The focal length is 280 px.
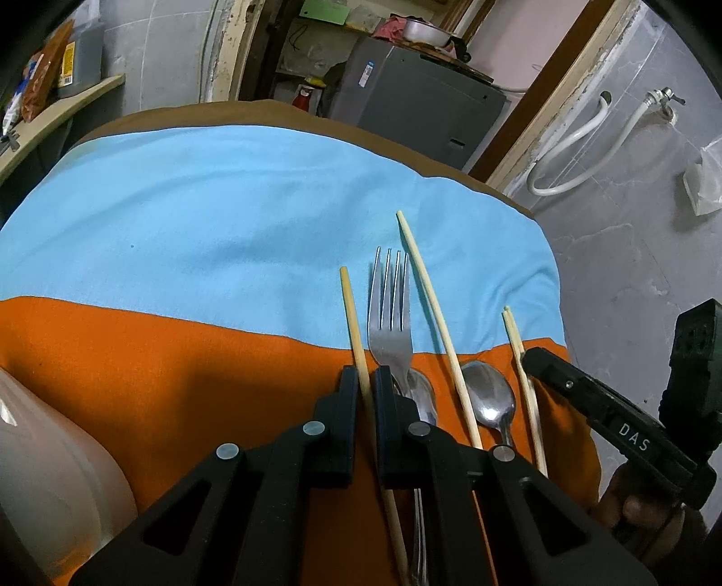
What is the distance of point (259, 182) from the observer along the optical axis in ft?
0.459

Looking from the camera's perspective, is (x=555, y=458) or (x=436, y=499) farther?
(x=555, y=458)

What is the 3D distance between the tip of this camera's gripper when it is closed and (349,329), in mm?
24

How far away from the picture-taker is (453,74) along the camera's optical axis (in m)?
0.633

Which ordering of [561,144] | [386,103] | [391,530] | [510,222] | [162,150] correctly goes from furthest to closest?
[386,103]
[561,144]
[510,222]
[162,150]
[391,530]

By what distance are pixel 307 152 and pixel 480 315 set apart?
0.158 m

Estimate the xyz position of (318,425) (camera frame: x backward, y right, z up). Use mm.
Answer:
(-80, -14, -38)

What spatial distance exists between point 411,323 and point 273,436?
0.093 metres

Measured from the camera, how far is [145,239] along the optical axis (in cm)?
10.0

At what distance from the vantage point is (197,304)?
0.103 m

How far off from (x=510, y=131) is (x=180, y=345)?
0.832m

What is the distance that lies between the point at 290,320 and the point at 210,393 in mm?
49

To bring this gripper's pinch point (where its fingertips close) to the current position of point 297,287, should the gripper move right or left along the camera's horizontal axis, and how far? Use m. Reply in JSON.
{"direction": "left", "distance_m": 0.031}

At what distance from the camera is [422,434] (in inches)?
2.98

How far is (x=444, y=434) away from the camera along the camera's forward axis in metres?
0.076

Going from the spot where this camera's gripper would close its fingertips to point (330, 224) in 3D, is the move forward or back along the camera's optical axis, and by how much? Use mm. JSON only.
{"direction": "forward", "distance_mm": 22}

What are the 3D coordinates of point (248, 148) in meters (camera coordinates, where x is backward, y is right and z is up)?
(-0.146, -0.073, 0.099)

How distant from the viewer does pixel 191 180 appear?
0.123 meters

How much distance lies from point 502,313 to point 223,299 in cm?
17.8

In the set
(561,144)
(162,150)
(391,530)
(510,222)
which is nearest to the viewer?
(391,530)

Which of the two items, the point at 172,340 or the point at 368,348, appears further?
the point at 368,348

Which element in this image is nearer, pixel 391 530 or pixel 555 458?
pixel 391 530

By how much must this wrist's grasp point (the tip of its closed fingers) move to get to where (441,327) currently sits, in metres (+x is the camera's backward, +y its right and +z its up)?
(-0.018, 0.044, 0.022)

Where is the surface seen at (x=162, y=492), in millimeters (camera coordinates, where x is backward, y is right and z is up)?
(-63, -73, -69)

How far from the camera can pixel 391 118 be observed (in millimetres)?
772

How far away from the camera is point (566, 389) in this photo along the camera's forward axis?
132 mm
